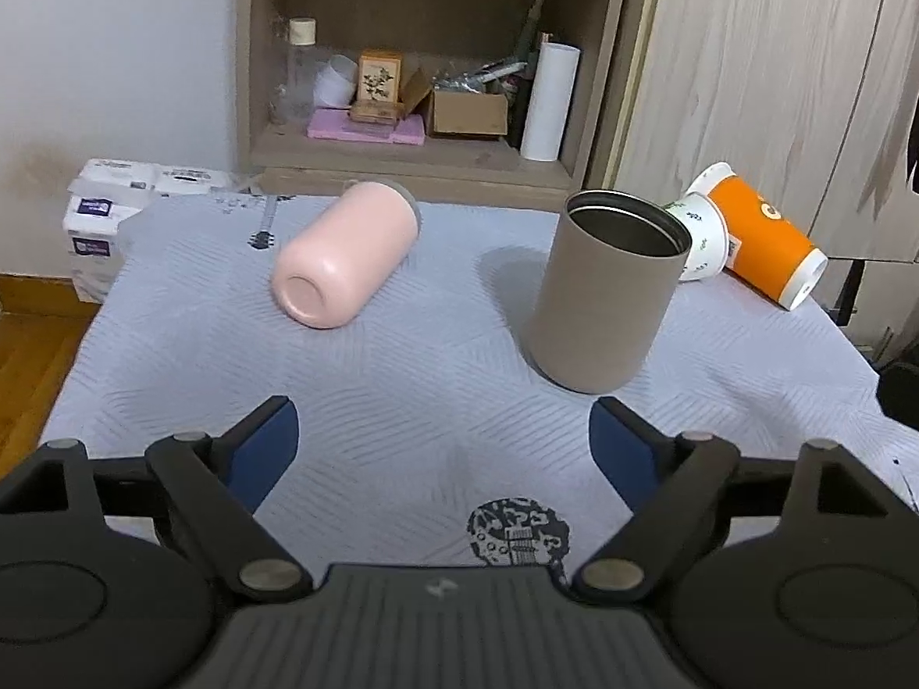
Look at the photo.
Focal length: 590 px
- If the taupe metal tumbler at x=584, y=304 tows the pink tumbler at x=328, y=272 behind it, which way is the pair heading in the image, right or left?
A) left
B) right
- B
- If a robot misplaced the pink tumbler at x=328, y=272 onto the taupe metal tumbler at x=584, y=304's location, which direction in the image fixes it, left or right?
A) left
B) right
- A
